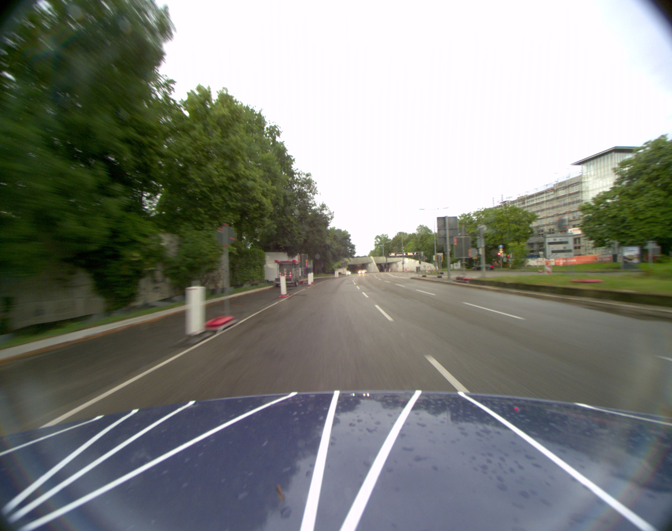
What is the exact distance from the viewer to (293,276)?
84.4 feet

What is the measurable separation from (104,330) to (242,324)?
12.2 ft

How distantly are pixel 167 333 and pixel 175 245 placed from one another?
7.89 meters

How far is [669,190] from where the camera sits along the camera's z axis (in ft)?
98.5

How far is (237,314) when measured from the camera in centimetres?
964

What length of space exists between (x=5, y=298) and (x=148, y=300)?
4.14 metres

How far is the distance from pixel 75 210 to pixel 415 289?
18336 millimetres

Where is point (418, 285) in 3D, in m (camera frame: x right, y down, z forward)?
(7.40, 1.79, 21.51)

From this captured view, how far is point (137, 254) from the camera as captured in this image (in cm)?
1094

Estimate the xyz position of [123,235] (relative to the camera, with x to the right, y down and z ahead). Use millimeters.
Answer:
(-9241, -1280, 10625)

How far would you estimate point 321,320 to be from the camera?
798 centimetres

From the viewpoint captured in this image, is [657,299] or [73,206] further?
[73,206]

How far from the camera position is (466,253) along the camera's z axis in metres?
18.3

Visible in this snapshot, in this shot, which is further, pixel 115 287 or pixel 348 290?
pixel 348 290

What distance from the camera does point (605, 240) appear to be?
32354 mm

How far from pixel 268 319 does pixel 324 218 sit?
105 feet

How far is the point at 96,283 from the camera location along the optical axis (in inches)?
419

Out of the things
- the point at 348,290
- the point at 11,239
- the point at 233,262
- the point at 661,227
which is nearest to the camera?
the point at 11,239

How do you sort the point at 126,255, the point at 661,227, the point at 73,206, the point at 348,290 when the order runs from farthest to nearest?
the point at 661,227 > the point at 348,290 > the point at 126,255 > the point at 73,206

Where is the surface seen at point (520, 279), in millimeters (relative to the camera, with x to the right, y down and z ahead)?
(11497, 889, 14910)

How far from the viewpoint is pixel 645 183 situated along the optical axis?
30990 mm

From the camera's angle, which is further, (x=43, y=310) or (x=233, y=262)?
(x=233, y=262)

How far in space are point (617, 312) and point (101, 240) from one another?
18.6 m
